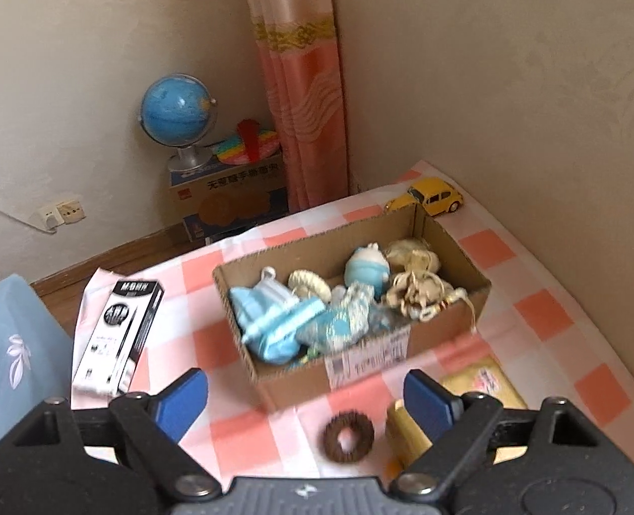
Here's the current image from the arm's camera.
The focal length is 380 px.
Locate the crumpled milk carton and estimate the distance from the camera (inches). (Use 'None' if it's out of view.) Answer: None
Camera-to-surface at (483, 131) range? Use a full sentence. Answer: From the look of it, the surface at (483, 131) is 17.4 in from the camera.
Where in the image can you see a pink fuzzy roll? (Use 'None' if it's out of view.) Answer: None
Find a cream scrunchie. Give the pixel, then the depth in inches. (Use 'None' if it's out of view.) Answer: (310, 281), 14.3 in
How far off is the surface at (440, 399) from whoever took this picture? Use a full sentence. Answer: From where the picture was taken, the surface at (440, 399) is about 4.0 in away.
How much distance separates the camera from the brown scrunchie? Use a full sentence. (Use 'None' if it's out of view.) Answer: Measured from the camera, the brown scrunchie is 11.3 in away.
Point to a cardboard box. (Use 'None' if it's out of view.) Answer: (440, 337)
